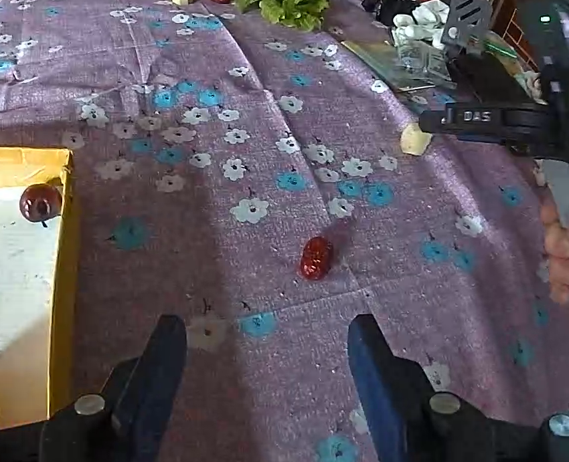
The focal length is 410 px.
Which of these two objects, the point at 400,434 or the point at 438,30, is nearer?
the point at 400,434

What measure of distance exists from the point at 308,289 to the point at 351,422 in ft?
0.28

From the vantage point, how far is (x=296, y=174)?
0.31 meters

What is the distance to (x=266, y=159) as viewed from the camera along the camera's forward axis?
0.32 metres

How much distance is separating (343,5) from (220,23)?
22.4 centimetres

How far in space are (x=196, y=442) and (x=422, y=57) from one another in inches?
17.28

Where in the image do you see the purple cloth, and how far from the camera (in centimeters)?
[203, 182], 29.2 centimeters

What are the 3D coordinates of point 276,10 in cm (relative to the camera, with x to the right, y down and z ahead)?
(-0.7, -26.5, 44.5)

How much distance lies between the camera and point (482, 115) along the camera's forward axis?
0.738 ft

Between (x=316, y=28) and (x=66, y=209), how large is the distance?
0.40 meters

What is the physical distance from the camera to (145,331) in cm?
21.6

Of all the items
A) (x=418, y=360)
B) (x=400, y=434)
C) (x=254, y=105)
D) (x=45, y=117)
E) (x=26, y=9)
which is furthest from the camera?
(x=26, y=9)

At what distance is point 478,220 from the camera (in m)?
0.33

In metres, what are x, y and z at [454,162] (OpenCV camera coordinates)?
(0.159, -0.062, 0.358)

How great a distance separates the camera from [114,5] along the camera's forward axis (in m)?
0.45

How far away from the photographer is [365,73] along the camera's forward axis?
0.42 meters

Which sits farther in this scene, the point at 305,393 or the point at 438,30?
the point at 438,30

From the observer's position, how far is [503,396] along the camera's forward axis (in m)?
0.23
